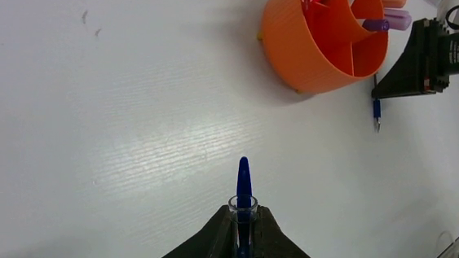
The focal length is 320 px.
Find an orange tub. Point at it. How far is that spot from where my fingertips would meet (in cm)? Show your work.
Where the fingertips would meet: pixel (242, 213), depth ≈ 14.9 cm
Orange tub: pixel (350, 57), depth ≈ 38.5 cm
Ahead = object depth - fingertip depth = 38.5 - 14.9 = 23.6 cm
Right of the fingertips ≈ 12.0 cm
Down from the fingertips ≈ -16.0 cm
Straight-line distance = √(ahead² + right² + down²) = √(23.6² + 12.0² + (-16.0)²) = 30.9 cm
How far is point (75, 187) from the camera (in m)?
0.28
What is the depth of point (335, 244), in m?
0.46
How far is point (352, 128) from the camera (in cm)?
49.7
